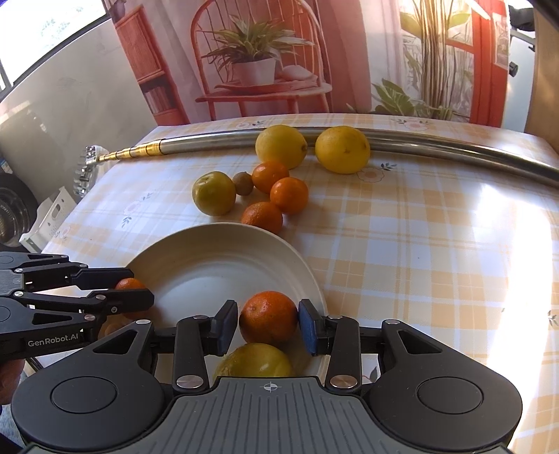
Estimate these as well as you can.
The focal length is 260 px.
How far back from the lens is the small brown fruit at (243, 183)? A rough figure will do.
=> 28 centimetres
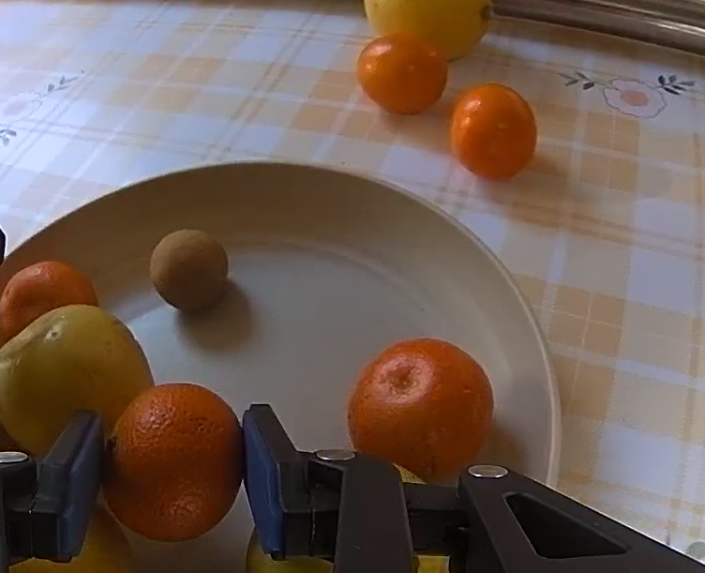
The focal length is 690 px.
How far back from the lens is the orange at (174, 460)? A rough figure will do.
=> 12 centimetres
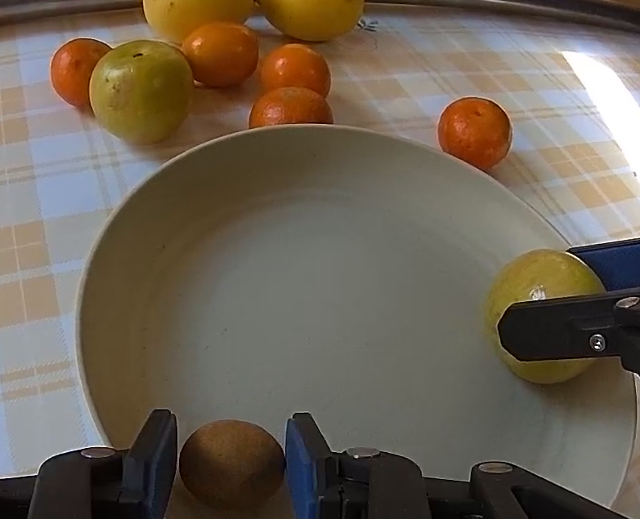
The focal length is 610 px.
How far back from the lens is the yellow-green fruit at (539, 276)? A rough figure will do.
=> 20 centimetres
